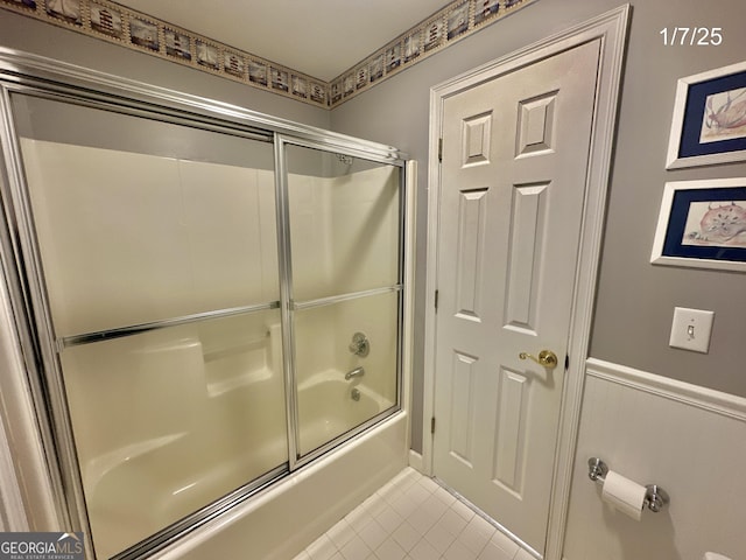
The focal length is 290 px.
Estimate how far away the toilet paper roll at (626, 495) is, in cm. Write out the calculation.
Endpoints: (602, 484), (643, 505)
Actual size ≈ 15.9 cm
Apparent size = √((643 - 602)² + (505 - 484)²) = 46 px
Depth = focal length × actual size / apparent size = 290 × 15.9 / 46 = 100.2 cm
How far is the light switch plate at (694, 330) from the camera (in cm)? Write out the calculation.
Endpoints: (695, 308), (688, 351)
Actual size ≈ 12.8 cm
Apparent size = √((695 - 688)² + (351 - 308)²) = 44 px
Depth = focal length × actual size / apparent size = 290 × 12.8 / 44 = 84.4 cm
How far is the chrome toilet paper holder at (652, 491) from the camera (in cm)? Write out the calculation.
Endpoints: (587, 462), (668, 504)
Actual size ≈ 30.4 cm
Apparent size = √((668 - 587)² + (504 - 462)²) = 91 px
Depth = focal length × actual size / apparent size = 290 × 30.4 / 91 = 96.9 cm
